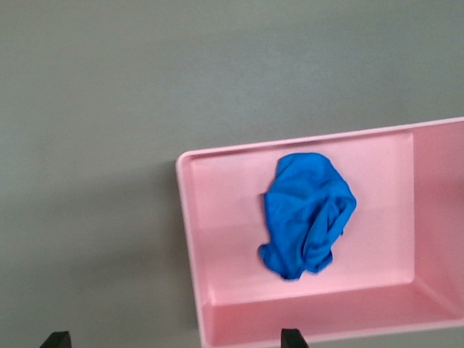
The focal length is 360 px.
Question: Hey, quick question: would the cloth at (x=308, y=215) be narrow enough for the gripper if the fingers open to 45 millimeters? Yes or no?
Answer: no

Question: Hey, the place where the cloth at (x=308, y=215) is: how would the pink bin at (x=221, y=252) have to move to get there, in the camera's left/right, up/down and forward/back? No need to be exact.
Answer: right: 110 millimeters, up: 53 millimeters and back: 48 millimeters

